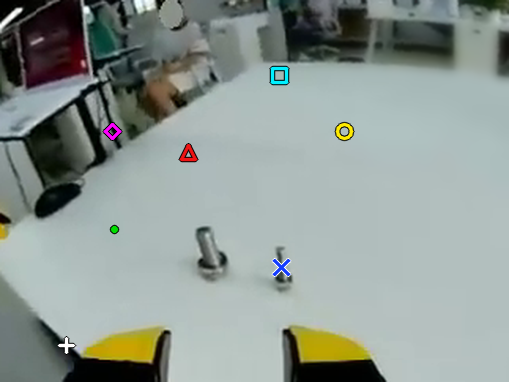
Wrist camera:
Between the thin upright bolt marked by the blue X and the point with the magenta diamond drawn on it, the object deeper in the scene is the point with the magenta diamond drawn on it.
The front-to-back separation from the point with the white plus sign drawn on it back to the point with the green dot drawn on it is 6.9 inches.
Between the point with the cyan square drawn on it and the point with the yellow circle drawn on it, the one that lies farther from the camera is the point with the cyan square drawn on it.
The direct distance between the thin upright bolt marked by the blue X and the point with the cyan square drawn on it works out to 35.6 inches.
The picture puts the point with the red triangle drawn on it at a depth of 27.5 inches.
